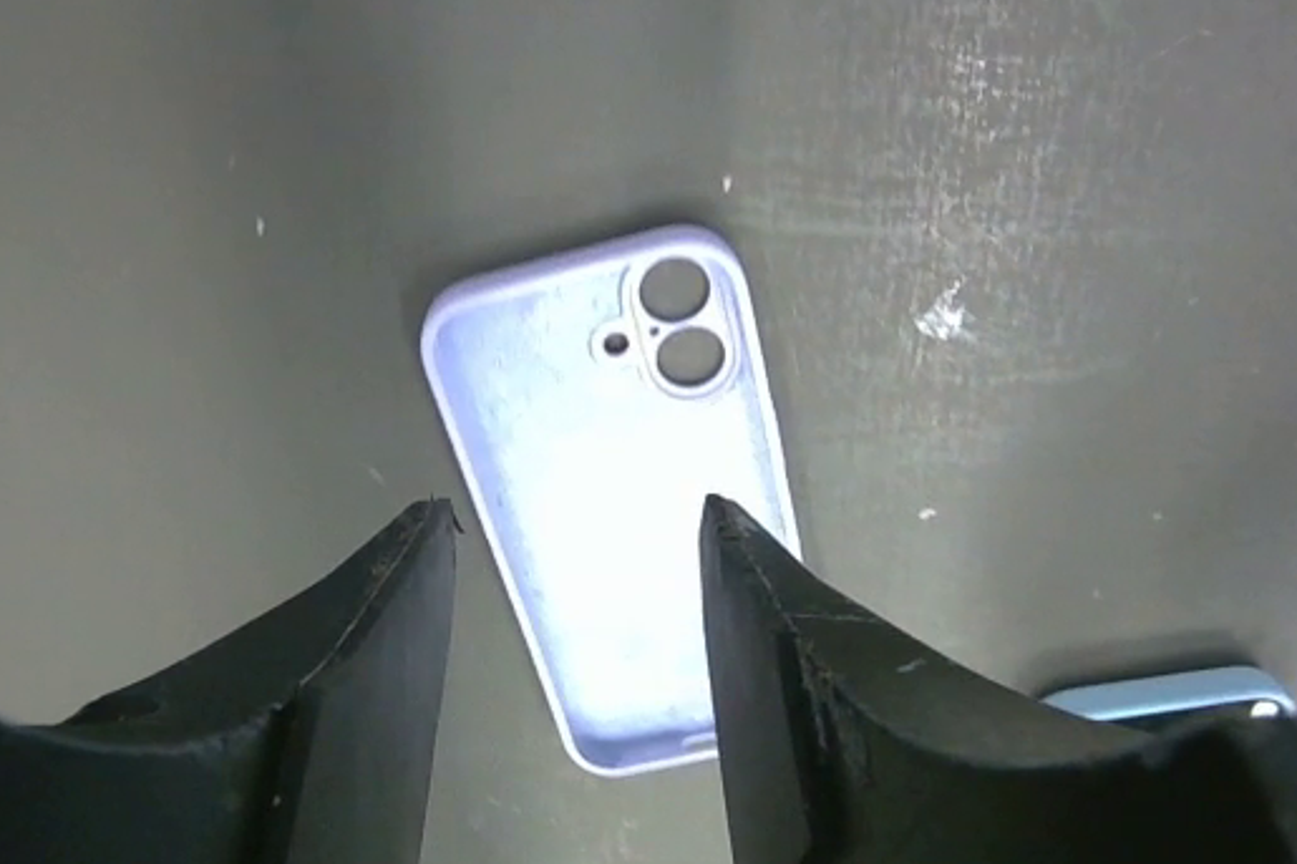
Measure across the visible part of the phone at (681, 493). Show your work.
True span ≈ 7.8 cm
Edges: (490, 545), (784, 465)
Span in pixels = √((784 − 490)² + (545 − 465)²) = 305 px
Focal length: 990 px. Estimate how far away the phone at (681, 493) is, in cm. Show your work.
Depth = focal length × true span / span in pixels = 990 × 7.8 / 305 = 25.3 cm
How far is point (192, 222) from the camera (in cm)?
21.9
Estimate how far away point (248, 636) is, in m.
0.093
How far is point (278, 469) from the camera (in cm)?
24.8
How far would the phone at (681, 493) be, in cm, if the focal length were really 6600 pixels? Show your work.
Depth = focal length × true span / span in pixels = 6600 × 7.8 / 305 = 168.8 cm
